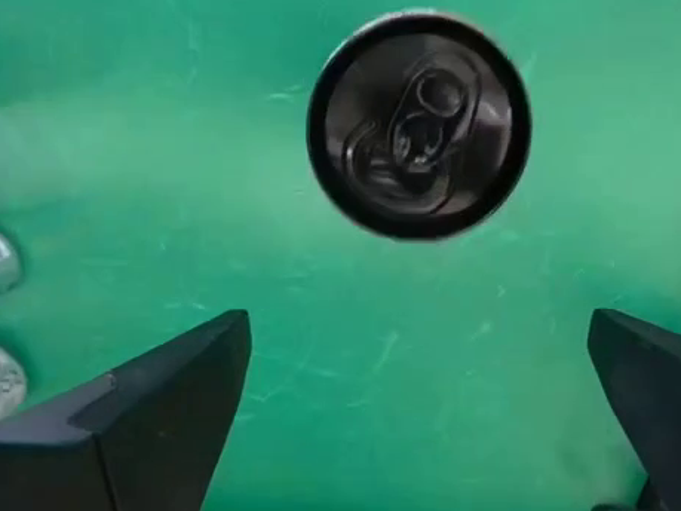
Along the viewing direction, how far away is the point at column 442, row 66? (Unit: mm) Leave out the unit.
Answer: 115
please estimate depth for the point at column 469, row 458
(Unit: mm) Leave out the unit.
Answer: 349
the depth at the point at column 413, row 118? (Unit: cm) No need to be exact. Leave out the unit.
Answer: 12
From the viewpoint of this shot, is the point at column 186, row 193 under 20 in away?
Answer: yes
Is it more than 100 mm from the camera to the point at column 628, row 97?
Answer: yes
